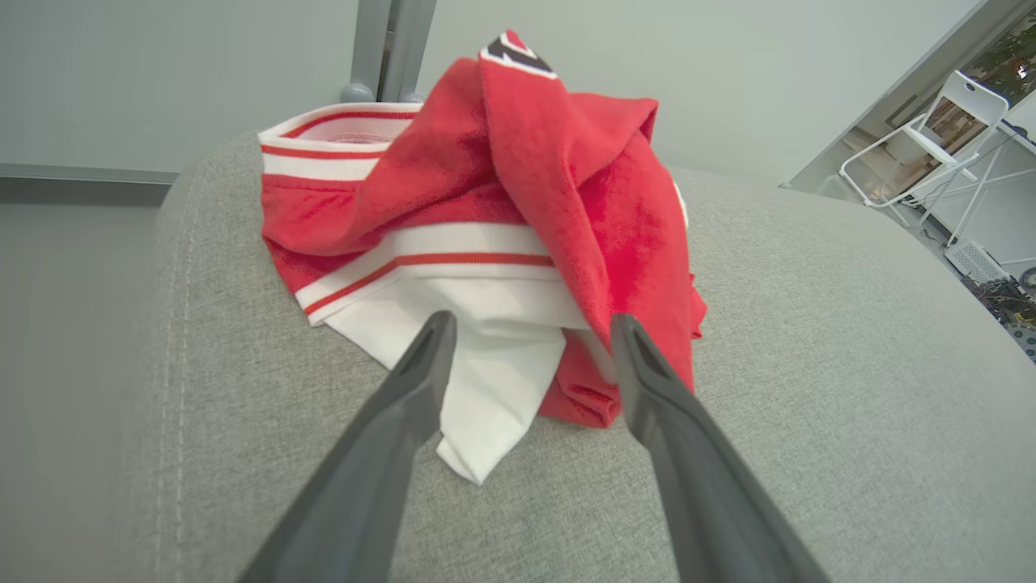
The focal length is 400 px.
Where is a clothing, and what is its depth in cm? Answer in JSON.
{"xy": [483, 207], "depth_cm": 12.6}
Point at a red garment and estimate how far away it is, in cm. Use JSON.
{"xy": [515, 152], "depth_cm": 10.4}
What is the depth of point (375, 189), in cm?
13.0
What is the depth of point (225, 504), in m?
0.124
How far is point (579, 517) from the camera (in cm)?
14.1
